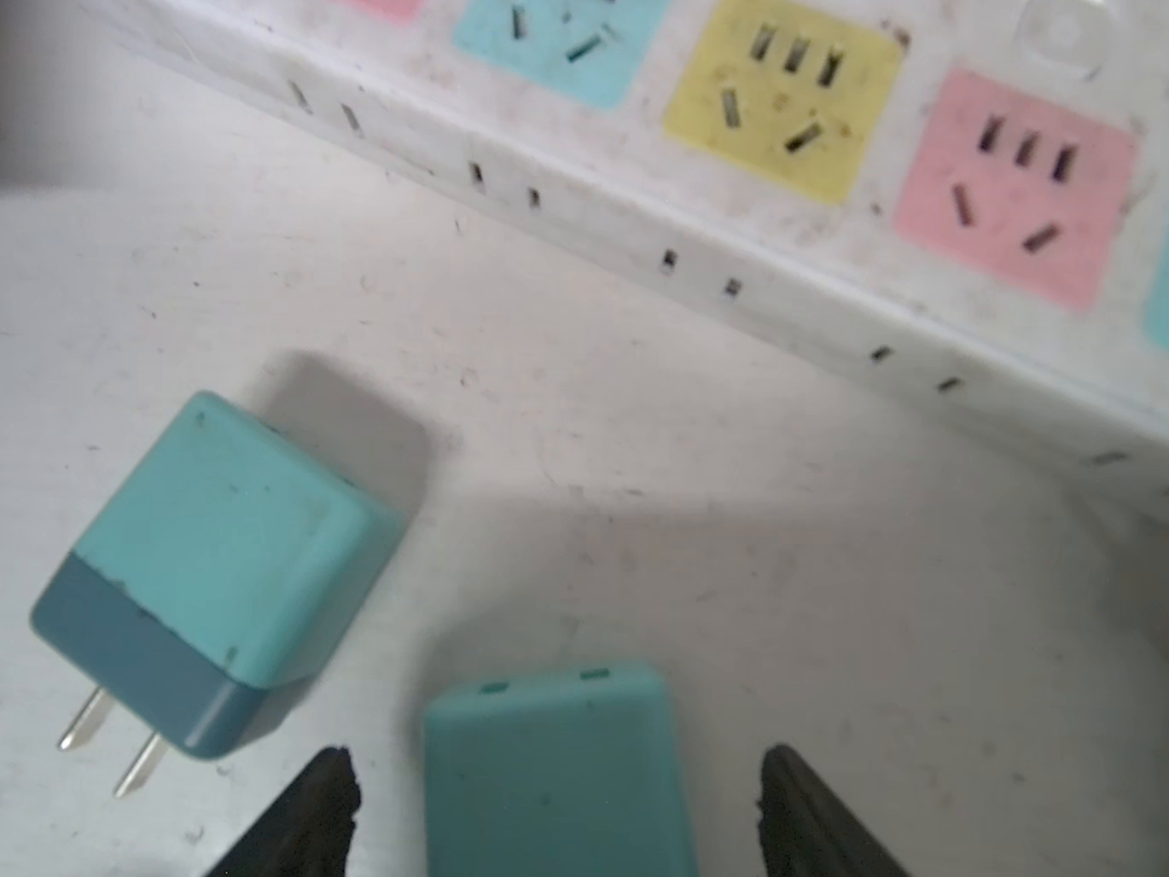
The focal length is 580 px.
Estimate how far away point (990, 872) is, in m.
0.105
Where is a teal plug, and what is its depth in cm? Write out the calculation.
Pixel: (561, 828)
Opposite edges: (425, 829), (688, 814)
Apparent span = √((688 - 425)² + (829 - 814)²) = 263 px
True span ≈ 4.0 cm
Depth = focal length · true span / apparent span = 580 · 4.0 / 263 = 8.8 cm
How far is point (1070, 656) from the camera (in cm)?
11.1
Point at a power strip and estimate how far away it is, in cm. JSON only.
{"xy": [886, 60], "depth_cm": 10.2}
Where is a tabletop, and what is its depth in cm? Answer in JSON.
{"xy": [672, 491], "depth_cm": 12.0}
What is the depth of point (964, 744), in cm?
10.9
